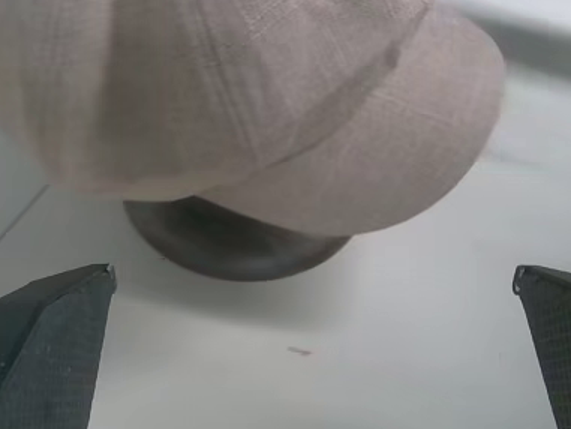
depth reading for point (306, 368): 314 millimeters
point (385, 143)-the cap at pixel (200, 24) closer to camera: The cap at pixel (200, 24)
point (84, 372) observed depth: 86 millimeters
